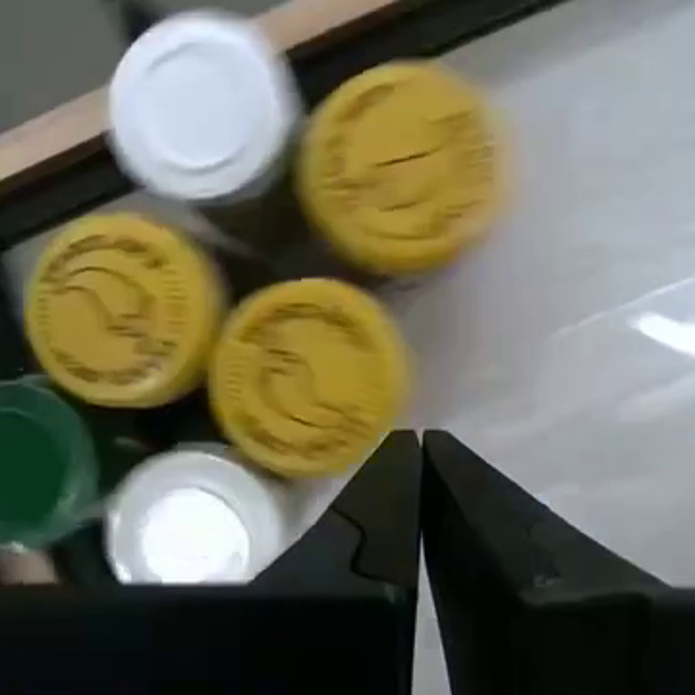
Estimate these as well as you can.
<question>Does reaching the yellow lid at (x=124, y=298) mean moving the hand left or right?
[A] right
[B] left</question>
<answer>B</answer>
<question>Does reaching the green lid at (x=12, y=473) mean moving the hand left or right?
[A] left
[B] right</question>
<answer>A</answer>
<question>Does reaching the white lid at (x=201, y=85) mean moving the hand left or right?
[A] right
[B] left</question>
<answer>B</answer>
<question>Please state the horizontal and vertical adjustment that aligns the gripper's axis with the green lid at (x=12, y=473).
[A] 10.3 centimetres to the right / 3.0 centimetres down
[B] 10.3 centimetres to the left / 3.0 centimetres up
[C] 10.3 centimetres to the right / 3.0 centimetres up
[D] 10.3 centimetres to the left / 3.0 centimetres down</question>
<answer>D</answer>
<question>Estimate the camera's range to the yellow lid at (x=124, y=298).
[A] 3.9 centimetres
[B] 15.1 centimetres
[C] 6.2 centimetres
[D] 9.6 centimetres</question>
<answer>B</answer>
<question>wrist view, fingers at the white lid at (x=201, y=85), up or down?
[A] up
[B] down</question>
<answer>A</answer>
